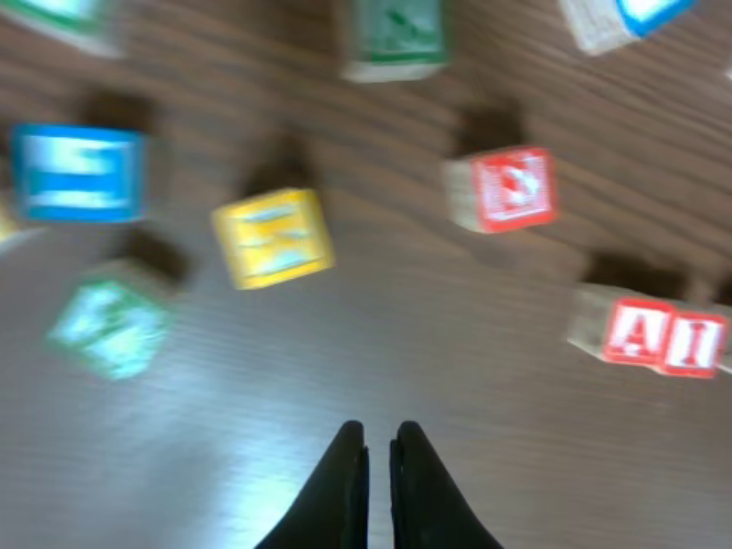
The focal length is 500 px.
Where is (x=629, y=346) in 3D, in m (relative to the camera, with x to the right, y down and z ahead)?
(0.115, 0.032, 0.214)

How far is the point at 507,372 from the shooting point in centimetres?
23.9

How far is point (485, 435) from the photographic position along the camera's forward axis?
0.244m

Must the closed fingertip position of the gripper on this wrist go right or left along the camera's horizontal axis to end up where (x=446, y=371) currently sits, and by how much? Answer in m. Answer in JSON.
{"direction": "right", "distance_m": 0.037}

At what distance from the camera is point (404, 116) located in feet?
0.680

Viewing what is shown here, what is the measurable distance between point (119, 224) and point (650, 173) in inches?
9.34

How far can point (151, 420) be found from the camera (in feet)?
0.699

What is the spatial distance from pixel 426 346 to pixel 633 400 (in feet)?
0.395

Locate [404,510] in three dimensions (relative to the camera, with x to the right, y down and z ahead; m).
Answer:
(0.005, 0.031, 0.065)

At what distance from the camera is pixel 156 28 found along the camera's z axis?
0.607ft

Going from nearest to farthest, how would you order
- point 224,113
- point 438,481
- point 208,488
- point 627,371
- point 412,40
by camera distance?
point 438,481 → point 412,40 → point 224,113 → point 208,488 → point 627,371

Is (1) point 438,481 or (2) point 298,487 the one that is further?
(2) point 298,487

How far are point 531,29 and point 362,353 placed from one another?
15.8 centimetres

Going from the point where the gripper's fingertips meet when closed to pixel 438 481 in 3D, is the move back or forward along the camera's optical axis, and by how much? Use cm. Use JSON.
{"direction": "back", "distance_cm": 2.3}

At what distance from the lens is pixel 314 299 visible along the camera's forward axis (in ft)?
0.707

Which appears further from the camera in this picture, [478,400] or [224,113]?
[478,400]

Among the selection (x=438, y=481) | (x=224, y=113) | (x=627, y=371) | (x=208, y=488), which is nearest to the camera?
(x=438, y=481)

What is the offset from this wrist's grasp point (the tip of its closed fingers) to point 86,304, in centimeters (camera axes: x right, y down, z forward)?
(-9.7, -2.4, 7.6)

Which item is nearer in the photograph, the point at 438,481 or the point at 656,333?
the point at 438,481

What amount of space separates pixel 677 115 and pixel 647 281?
0.263ft

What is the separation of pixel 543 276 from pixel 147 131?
0.598 ft

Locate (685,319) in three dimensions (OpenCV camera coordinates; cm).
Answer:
(14.2, 2.0, 21.6)

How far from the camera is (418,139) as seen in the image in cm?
21.0

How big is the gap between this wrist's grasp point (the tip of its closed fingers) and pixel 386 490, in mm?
163

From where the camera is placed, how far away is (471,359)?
235mm

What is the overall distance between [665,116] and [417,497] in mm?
234

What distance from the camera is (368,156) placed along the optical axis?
0.208m
